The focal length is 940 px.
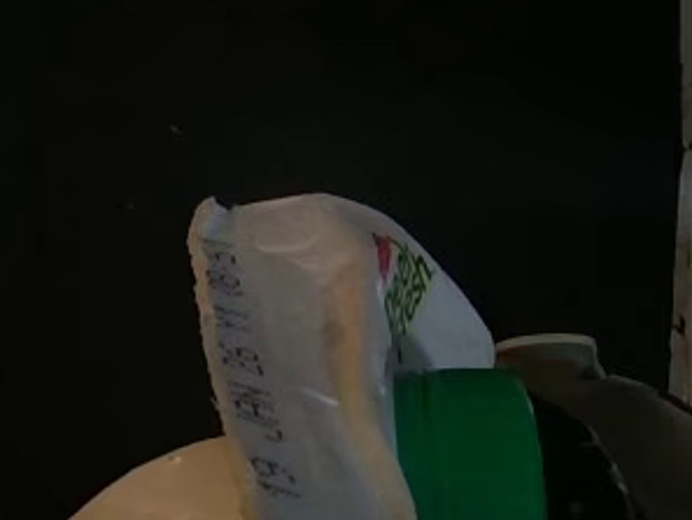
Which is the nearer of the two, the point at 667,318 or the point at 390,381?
the point at 390,381

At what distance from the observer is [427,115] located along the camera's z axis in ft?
1.934

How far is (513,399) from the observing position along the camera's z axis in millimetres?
87

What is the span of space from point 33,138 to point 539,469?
1.860ft

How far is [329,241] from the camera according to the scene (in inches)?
3.56

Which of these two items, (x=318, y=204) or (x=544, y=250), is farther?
(x=544, y=250)

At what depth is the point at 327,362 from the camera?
81 mm

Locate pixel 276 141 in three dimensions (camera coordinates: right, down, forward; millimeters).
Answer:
(-43, -73, 590)

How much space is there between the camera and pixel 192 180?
59.2cm

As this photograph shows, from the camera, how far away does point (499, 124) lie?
23.19 inches

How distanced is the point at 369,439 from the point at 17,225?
55.8 cm

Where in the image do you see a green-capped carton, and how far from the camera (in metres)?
[474, 495], 0.078 metres

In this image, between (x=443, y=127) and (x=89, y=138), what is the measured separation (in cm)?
22.2

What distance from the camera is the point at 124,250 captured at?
588mm

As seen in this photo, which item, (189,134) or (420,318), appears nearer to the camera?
(420,318)

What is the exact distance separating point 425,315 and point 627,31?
1.750 ft

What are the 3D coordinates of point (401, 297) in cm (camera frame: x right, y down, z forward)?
(0.6, 0.4, 9.8)

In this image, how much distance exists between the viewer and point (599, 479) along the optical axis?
0.080 metres
